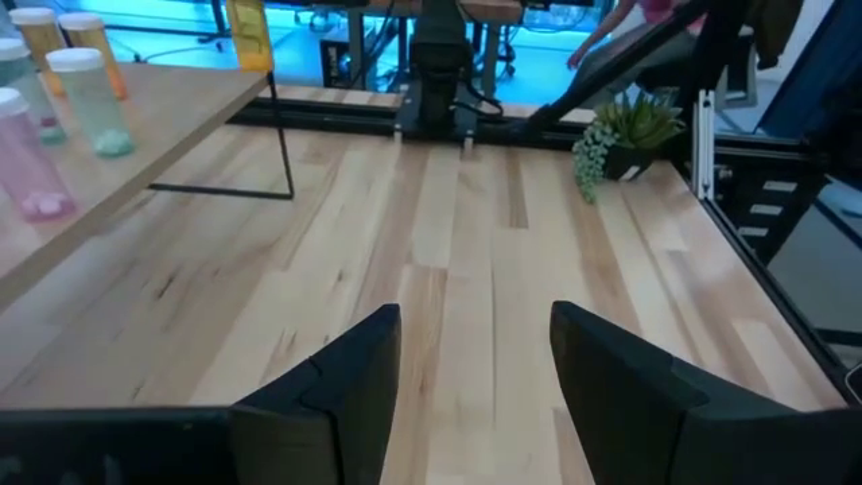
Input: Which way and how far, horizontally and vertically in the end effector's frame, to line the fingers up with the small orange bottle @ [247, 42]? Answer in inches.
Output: 5.2 in to the left and 3.3 in up
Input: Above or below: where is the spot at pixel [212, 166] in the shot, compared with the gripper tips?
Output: Above
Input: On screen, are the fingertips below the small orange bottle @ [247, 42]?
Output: Yes
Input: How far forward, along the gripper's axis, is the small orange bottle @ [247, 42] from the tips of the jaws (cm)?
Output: Approx. 21.1 cm
